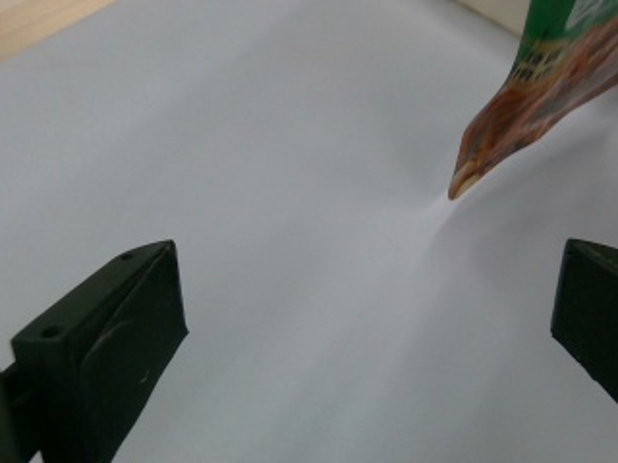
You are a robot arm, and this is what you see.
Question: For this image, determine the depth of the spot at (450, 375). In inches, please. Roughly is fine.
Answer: Estimated at 8 in.

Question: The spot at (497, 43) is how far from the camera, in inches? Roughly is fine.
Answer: It's 13 in away.

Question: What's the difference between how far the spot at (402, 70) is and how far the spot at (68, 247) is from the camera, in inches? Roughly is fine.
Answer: 3 in.

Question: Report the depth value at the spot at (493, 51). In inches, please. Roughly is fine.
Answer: 13 in or so.

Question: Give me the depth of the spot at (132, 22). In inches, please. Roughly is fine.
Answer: 12 in, roughly.

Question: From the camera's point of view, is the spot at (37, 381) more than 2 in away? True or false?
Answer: True

